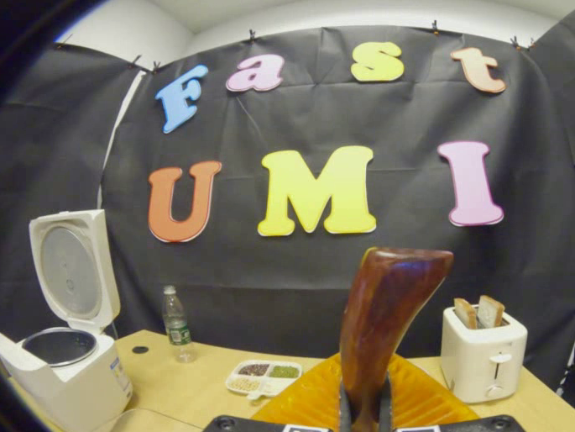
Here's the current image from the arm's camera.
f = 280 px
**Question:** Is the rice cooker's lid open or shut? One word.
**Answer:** Open

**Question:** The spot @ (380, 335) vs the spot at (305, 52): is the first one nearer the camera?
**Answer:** Yes

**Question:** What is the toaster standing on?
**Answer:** It is standing on a light wooden table.

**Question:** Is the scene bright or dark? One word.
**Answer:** Bright

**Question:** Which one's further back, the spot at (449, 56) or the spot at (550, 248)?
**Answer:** spot at (449, 56)

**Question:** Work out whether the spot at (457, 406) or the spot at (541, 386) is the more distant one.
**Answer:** spot at (541, 386)

